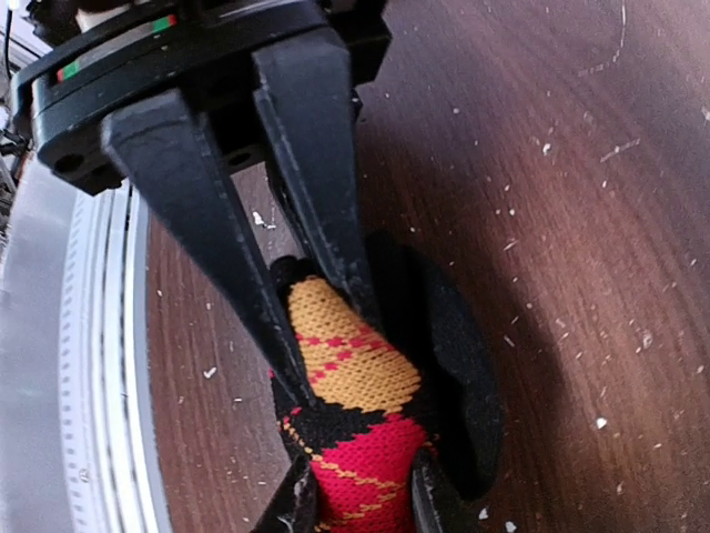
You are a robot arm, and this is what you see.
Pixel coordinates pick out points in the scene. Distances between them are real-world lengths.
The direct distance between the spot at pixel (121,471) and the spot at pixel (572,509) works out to 22.9 centimeters.
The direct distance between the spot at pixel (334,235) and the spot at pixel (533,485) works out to 9.2 centimeters.
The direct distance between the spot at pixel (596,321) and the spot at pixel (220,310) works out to 15.2 centimeters.
